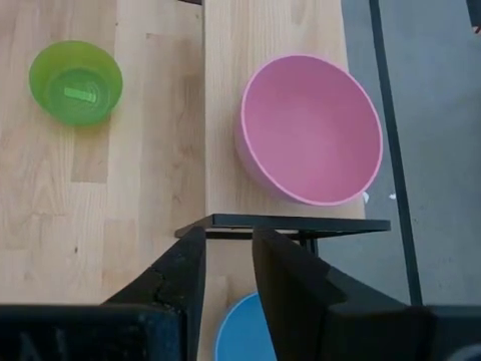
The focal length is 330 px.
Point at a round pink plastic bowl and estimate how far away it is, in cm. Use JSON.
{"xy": [309, 129], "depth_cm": 36.0}
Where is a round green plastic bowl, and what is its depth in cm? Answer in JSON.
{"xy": [75, 71], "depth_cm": 47.1}
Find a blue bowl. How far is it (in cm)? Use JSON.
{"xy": [245, 342], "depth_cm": 44.2}
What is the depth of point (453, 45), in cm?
199.5
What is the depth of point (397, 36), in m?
1.884
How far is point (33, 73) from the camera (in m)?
0.418
